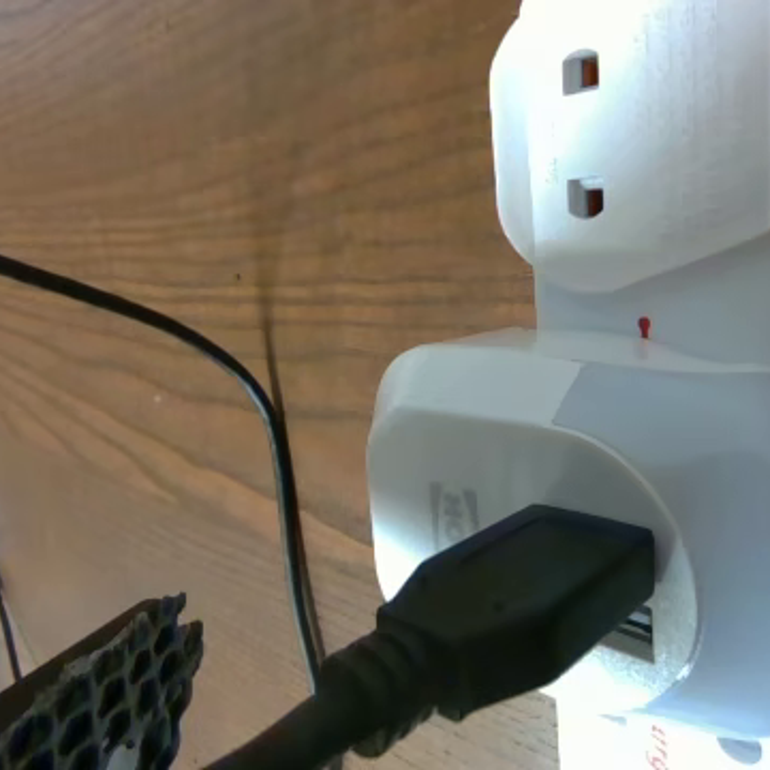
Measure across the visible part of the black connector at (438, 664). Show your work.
Physical size ≈ 1.2 cm
Endpoints: (400, 590), (464, 715)
Size in the image = √((464 − 400)² + (715 − 590)²) = 140 px
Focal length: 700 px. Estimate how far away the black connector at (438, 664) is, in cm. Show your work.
Distance from the camera = focal length × physical size ÷ size in the image = 700 × 1.2 ÷ 140 = 6.0 cm
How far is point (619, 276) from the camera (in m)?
0.107
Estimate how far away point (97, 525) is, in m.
0.345
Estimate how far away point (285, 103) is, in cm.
19.2
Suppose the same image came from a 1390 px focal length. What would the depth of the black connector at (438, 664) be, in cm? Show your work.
Distance from the camera = focal length × physical size ÷ size in the image = 1390 × 1.2 ÷ 140 = 11.9 cm
